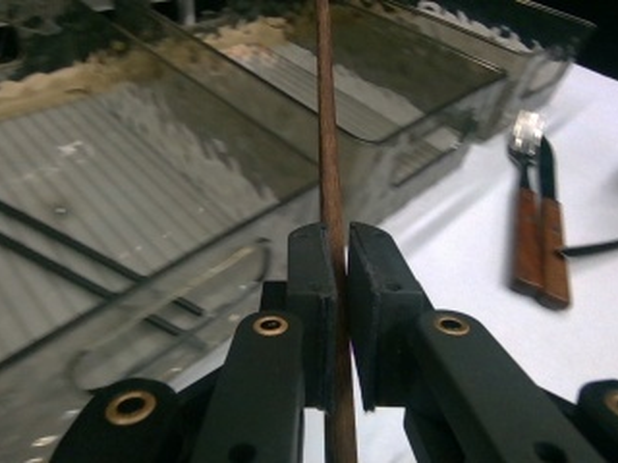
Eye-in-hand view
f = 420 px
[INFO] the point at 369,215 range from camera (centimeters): 25.1
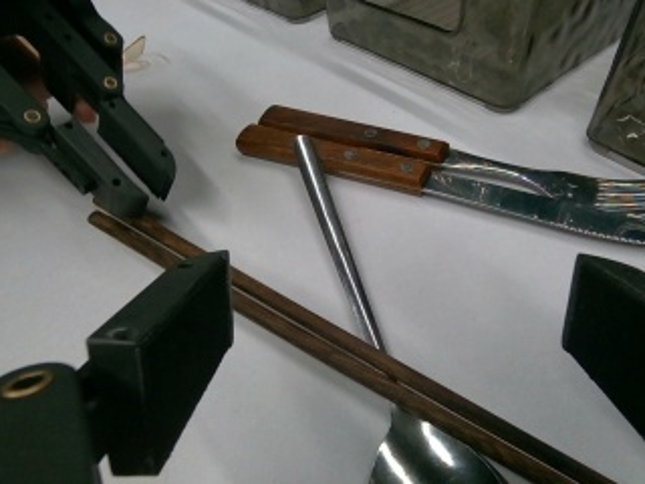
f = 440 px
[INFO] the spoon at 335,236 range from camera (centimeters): 17.7
